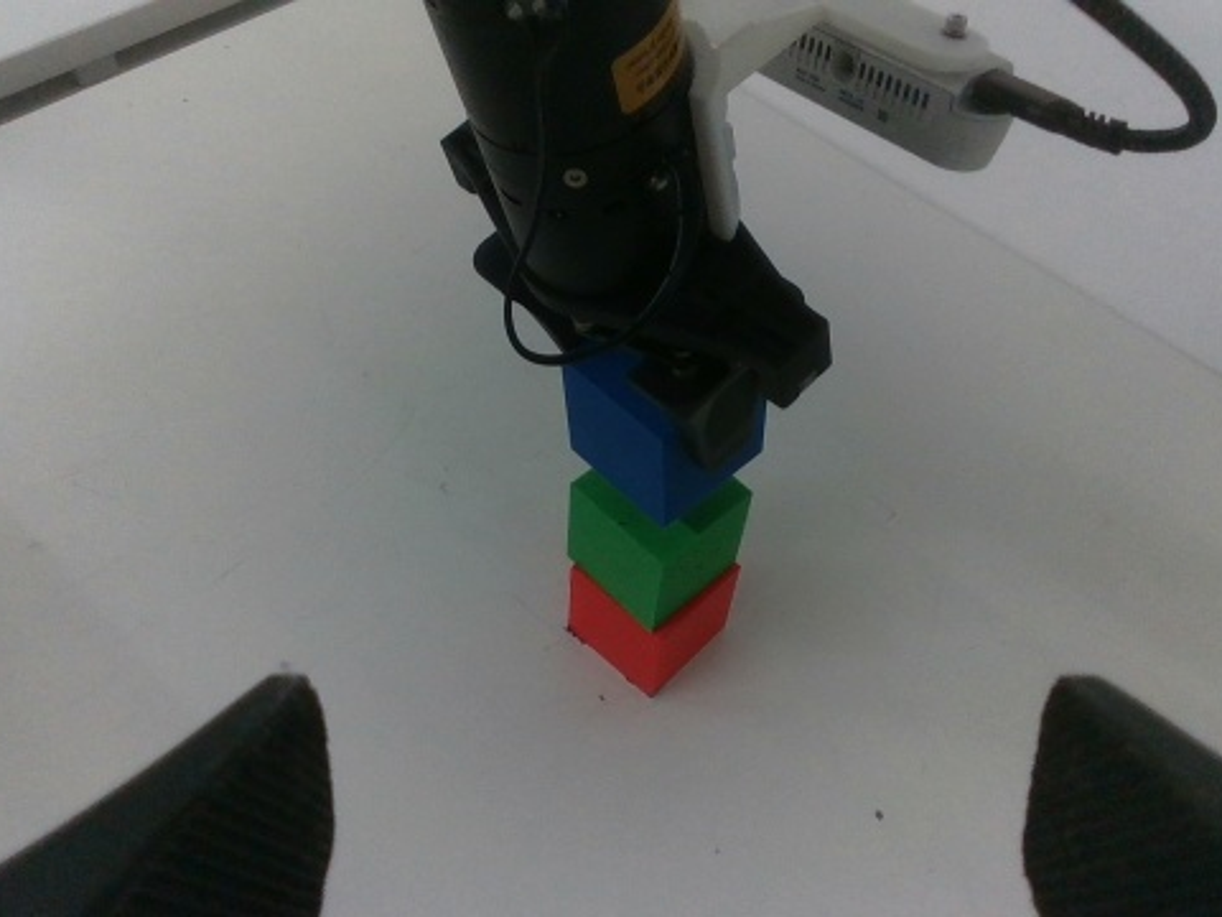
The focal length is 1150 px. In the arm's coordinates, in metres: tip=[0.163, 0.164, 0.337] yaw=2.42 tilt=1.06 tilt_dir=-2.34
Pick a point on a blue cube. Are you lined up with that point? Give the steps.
Blue cube: pixel (658, 436)
Where the gripper would land if it went straight down: below the image
Gap right in the image: about 0.019 m
Gap up in the image: about 0.192 m
Image right, in the arm's axes = (cos(yaw), sin(yaw)) = (cos(2.42), sin(2.42)) = (-0.751, 0.661)
Image up, in the arm's axes = (-sin(yaw), cos(yaw)) = (-0.661, -0.751)
Move = gap right * image right + gap up * image up = 0.019 * (-0.751, 0.661) + 0.192 * (-0.661, -0.751) = (-0.141, -0.132) m
New position = tip + move = (0.163, 0.164) + (-0.141, -0.132) = (0.022, 0.032) m
Distance to move = sqrt((-0.141)^2 + (-0.132)^2) = 0.193 m
Lined up (within 0.02 m)? 0.193 >= 0.02, so no
